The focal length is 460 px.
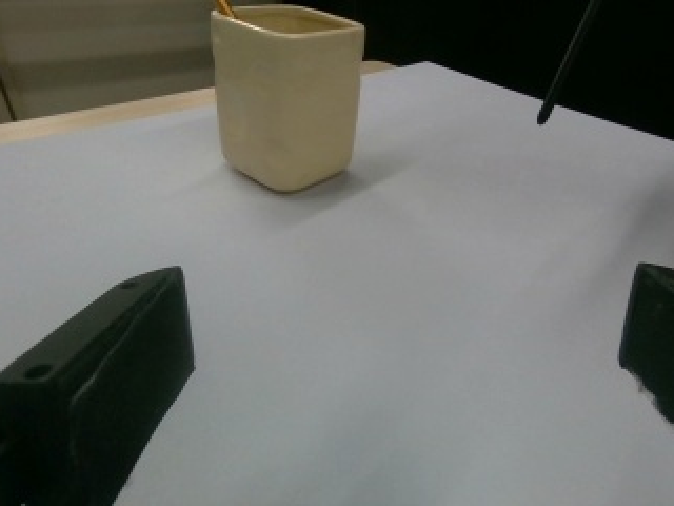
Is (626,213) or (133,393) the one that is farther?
(626,213)

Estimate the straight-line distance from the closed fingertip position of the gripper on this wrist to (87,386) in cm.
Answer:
7.2

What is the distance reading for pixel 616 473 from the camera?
0.591 feet

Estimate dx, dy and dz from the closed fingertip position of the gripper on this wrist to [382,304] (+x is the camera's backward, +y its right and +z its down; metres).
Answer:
(-0.139, 0.010, 0.021)

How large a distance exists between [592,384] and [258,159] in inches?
9.68

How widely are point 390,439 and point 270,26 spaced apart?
0.296 metres

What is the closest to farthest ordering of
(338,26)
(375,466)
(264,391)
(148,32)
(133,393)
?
(133,393), (375,466), (264,391), (338,26), (148,32)

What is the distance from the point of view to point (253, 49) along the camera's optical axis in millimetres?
280

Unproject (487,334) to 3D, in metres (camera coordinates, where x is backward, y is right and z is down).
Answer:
(-0.239, 0.080, 0.043)

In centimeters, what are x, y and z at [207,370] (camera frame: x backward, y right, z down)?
(-20.9, -5.8, 5.3)

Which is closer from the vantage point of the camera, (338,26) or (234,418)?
(234,418)

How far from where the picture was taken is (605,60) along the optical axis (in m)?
0.743

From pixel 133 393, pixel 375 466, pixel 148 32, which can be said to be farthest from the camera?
pixel 148 32

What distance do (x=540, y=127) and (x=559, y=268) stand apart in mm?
266

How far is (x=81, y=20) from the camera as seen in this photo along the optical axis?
50.43 inches

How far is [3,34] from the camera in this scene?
117.9 cm

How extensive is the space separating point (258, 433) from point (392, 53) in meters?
1.219

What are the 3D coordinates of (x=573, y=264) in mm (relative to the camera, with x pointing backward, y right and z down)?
(-295, 157, 8)

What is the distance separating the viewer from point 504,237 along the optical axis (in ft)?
1.037

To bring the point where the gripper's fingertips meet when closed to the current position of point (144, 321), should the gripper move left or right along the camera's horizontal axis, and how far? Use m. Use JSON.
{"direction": "left", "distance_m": 0.046}

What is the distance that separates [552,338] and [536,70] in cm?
81.8

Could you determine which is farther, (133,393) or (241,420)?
(241,420)

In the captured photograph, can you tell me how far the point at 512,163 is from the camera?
416 millimetres

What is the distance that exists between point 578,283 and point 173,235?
25.5cm

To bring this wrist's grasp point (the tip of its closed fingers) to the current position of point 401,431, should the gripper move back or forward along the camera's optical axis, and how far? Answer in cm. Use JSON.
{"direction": "forward", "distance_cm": 7.8}

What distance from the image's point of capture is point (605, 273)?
0.290 meters

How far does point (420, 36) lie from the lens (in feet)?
3.669
